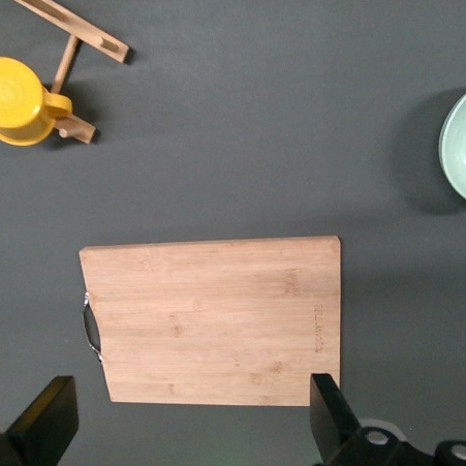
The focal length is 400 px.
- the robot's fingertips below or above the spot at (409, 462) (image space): above
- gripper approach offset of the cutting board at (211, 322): 14.1 inches
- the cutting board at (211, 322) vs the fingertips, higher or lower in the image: higher
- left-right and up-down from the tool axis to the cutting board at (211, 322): left by 0.1 inches, then down by 2.6 inches
